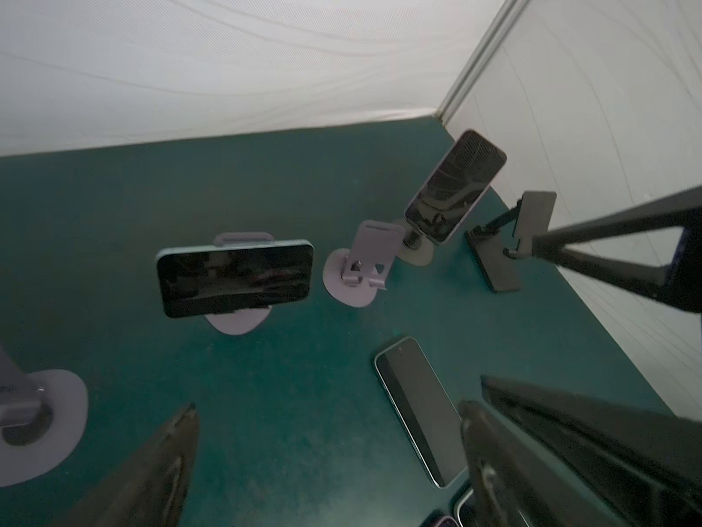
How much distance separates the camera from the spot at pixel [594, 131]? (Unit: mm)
The depth is 541 mm.
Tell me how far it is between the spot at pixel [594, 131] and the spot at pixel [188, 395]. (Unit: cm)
Somewhere around 72.4 cm.
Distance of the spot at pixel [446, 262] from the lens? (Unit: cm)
50.9 cm.
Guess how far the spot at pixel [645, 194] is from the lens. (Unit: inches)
The spot at pixel [645, 194] sits about 20.2 in away.
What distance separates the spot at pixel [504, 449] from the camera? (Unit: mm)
Around 80 mm.
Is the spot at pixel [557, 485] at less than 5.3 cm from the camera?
no
